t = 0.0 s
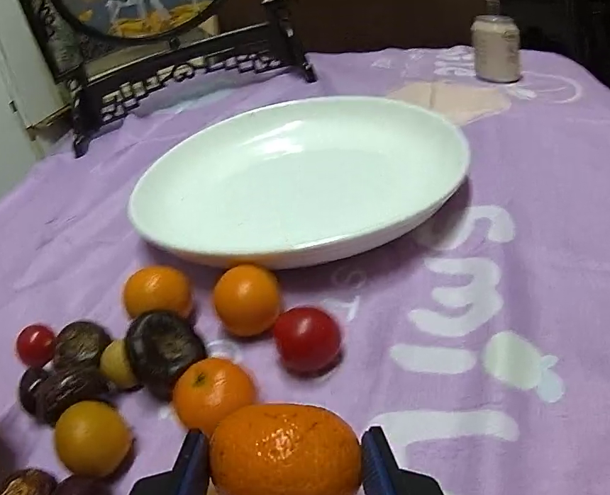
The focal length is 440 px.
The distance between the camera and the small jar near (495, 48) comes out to 49.3cm.
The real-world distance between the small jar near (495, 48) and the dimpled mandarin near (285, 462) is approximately 56.8cm.
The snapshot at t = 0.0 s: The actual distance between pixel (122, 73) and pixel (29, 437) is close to 60.2cm.
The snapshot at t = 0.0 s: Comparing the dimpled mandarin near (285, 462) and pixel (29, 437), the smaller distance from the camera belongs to the dimpled mandarin near (285, 462).
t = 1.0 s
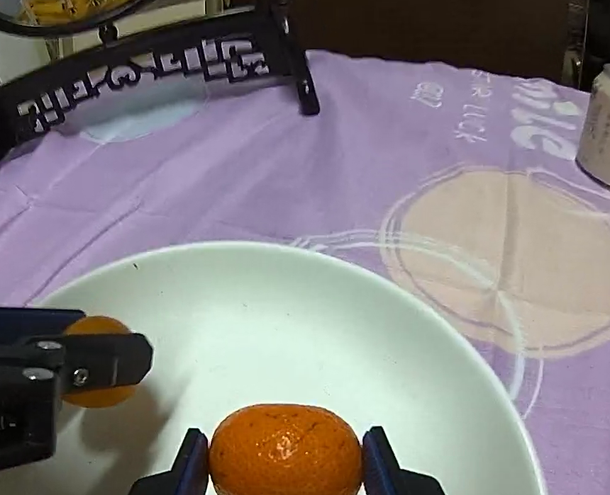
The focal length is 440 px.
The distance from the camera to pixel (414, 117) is 36.8cm.
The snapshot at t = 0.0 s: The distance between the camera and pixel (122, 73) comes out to 62.6cm.
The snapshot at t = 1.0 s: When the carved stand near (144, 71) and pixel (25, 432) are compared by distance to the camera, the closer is pixel (25, 432).
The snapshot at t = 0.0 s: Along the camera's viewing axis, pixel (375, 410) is 17.5cm out.
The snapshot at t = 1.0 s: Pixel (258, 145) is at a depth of 35.3cm.
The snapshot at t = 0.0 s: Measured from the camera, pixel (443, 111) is 43.3cm away.
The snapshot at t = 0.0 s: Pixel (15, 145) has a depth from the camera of 130.9cm.
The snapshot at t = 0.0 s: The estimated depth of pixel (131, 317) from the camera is 22.9cm.
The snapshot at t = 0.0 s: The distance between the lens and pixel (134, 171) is 45.8cm.
